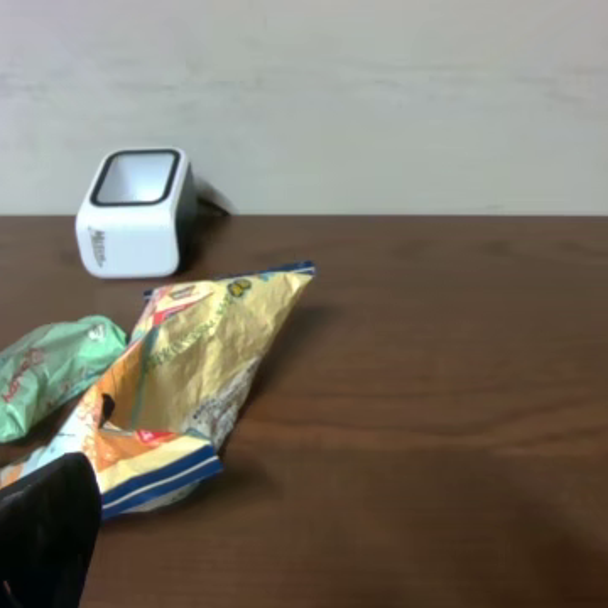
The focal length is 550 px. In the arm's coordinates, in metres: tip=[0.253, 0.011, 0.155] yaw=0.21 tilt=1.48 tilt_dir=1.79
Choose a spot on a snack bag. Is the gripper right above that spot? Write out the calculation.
Snack bag: at (46, 369)
Going straight down, the gripper lands: below the image
Offset right in the image ≈ -0.211 m
Offset up in the image ≈ 0.211 m
Image right, in the arm's axes = (cos(yaw), sin(yaw)) = (cos(0.21), sin(0.21)) = (0.978, 0.208)
Image up, in the arm's axes = (-sin(yaw), cos(yaw)) = (-0.208, 0.978)
Move = offset right * image right + offset up * image up = -0.211 * (0.978, 0.208) + 0.211 * (-0.208, 0.978) = (-0.250, 0.162) m
Target = tip + move = (0.253, 0.011) + (-0.250, 0.162) = (0.003, 0.173) m
Length of the move = sqrt((-0.250)^2 + 0.162^2) = 0.298 m
Lined up (within 0.02 m)? 0.298 >= 0.02, so no
